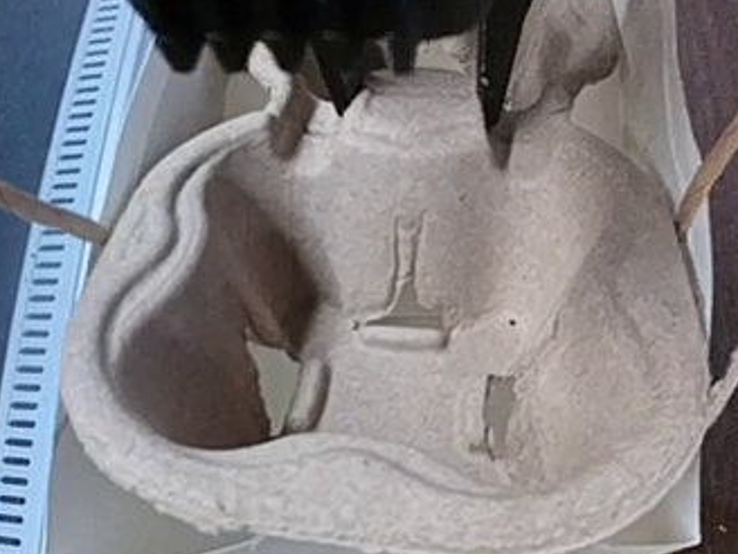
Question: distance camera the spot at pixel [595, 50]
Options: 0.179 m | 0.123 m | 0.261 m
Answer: 0.179 m

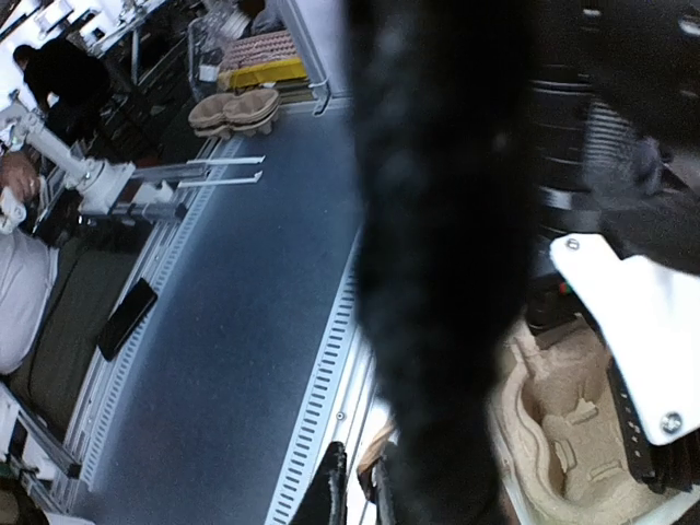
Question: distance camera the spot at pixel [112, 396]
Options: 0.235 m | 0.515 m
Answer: 0.515 m

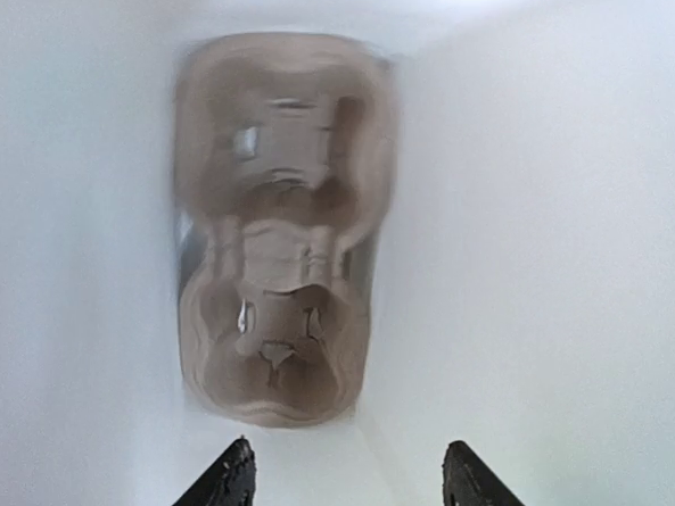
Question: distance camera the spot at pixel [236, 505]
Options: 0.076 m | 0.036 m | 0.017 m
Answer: 0.076 m

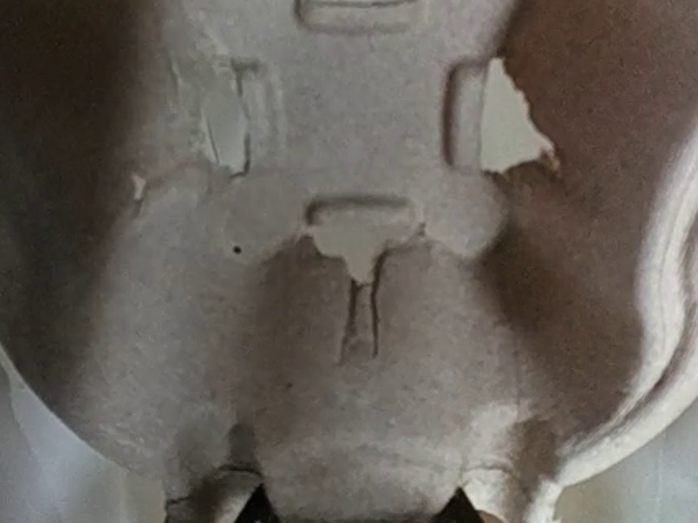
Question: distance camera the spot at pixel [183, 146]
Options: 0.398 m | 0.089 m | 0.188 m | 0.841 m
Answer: 0.089 m

